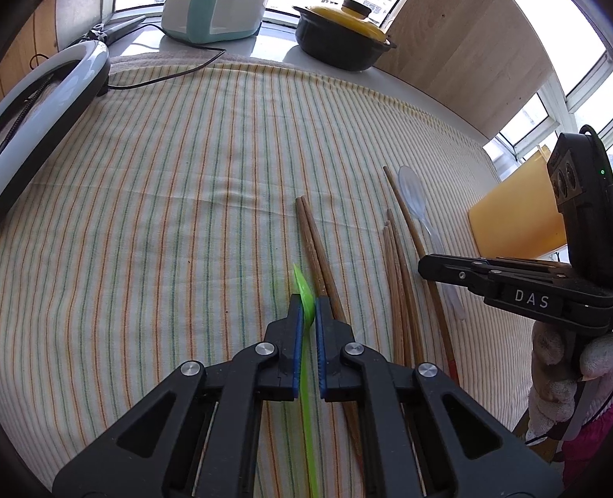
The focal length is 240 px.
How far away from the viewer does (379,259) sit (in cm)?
16.8

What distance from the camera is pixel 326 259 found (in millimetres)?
149

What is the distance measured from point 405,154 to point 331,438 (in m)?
0.28

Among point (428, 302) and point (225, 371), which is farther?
point (428, 302)

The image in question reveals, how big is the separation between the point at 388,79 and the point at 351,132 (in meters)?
0.30

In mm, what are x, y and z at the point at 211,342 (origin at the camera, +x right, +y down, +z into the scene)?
(-48, 47, 107)

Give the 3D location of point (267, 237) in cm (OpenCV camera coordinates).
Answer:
(-2.3, -0.7, 14.2)

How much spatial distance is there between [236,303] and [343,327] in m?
0.06

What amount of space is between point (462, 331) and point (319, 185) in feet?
0.59

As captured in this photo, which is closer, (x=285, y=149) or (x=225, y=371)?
(x=225, y=371)

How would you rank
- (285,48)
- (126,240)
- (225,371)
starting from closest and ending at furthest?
(225,371), (126,240), (285,48)

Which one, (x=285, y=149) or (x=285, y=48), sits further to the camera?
(x=285, y=48)

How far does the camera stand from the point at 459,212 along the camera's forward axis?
0.24 meters

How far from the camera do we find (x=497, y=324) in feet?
0.66

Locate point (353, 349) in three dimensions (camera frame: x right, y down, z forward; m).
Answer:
(0.016, 0.034, 0.075)

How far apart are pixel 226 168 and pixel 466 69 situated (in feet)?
2.06

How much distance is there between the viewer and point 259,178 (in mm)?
156

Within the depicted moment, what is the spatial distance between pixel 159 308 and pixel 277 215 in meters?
0.09

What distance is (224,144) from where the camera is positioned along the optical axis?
15.6cm

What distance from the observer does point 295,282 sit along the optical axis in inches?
5.43

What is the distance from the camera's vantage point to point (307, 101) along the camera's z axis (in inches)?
8.51

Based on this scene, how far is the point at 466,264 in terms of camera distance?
0.449 ft

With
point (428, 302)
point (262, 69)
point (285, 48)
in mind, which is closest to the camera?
point (428, 302)
